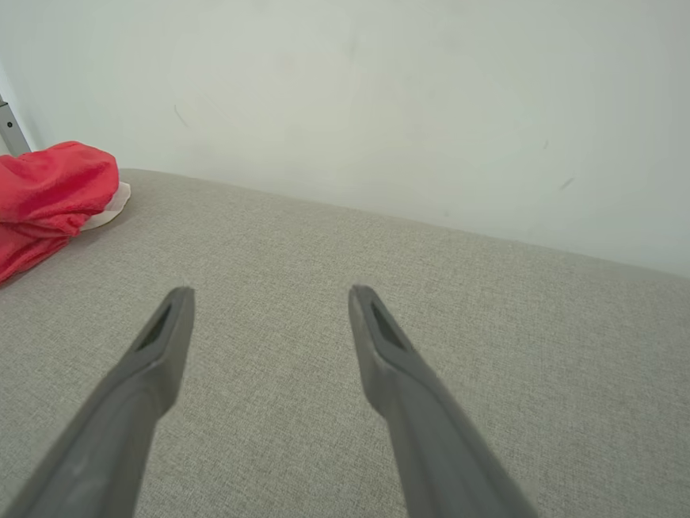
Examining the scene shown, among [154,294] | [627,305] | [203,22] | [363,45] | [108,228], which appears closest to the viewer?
[154,294]

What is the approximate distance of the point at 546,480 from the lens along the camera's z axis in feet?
0.650

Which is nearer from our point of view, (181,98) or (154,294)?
(154,294)

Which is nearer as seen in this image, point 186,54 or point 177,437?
point 177,437

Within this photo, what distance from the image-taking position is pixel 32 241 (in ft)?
1.011

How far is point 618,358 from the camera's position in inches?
10.27

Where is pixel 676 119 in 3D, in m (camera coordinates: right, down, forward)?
(0.309, -0.131, 0.400)

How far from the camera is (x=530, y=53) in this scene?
0.411 metres

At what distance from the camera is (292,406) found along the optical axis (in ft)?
0.719

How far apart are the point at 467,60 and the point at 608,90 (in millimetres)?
135

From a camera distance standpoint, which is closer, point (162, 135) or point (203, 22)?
point (203, 22)

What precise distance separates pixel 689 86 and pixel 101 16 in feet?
2.496

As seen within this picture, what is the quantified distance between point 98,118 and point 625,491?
34.45 inches

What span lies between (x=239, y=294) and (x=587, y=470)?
0.225 metres

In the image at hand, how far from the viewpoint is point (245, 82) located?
53.8 centimetres

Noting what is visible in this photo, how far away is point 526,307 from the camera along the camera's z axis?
29.4 centimetres

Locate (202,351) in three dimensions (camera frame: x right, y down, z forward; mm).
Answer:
(-93, 60, 244)

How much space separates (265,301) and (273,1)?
1.300 ft

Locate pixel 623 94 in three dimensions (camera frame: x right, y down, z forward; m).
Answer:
(0.264, -0.158, 0.404)

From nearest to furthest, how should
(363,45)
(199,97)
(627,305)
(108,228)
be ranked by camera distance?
1. (627,305)
2. (108,228)
3. (363,45)
4. (199,97)

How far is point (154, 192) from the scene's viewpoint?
0.438m

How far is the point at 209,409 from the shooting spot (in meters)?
0.215

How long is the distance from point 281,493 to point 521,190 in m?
0.431
